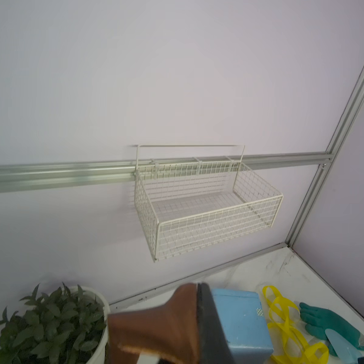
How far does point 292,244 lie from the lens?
87.9cm

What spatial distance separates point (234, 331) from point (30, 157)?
1.745ft

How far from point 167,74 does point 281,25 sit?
27.1 cm

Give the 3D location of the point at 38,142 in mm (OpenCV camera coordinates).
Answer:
(-226, -58, 346)

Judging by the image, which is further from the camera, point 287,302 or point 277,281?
point 277,281

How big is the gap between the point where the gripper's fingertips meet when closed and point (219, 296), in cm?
51.5

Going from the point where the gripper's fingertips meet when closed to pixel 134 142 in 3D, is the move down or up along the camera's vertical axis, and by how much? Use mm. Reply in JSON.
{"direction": "up", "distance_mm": 122}

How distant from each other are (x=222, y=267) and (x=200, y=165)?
42.1 centimetres

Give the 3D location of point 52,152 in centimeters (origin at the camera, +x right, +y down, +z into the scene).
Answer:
(-21.3, -4.7, 36.0)

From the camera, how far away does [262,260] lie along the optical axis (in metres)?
0.773

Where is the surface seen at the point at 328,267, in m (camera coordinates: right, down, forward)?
(0.580, 0.316, 0.758)

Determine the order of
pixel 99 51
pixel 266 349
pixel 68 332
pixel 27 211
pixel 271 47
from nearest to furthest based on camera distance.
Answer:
pixel 99 51 → pixel 68 332 → pixel 27 211 → pixel 271 47 → pixel 266 349

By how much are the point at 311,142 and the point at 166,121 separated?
0.509m

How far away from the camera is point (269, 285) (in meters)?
0.651

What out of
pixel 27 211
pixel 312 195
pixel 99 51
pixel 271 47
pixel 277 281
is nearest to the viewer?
pixel 99 51

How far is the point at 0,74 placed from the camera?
293 millimetres

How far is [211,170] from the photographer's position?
0.496m

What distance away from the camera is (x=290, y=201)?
2.489ft

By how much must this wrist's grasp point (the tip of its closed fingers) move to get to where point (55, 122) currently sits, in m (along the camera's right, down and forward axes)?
(-0.207, -0.138, 0.246)

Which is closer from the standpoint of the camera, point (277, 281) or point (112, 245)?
point (112, 245)

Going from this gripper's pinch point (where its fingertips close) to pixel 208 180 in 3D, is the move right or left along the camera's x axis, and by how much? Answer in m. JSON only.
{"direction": "right", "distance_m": 0.061}

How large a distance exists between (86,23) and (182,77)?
0.533 feet

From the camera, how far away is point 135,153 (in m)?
0.415

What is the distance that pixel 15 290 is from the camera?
46.0cm

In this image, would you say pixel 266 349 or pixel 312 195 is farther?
pixel 312 195

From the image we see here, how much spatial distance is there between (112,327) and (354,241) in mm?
867

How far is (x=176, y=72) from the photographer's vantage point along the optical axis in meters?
0.373
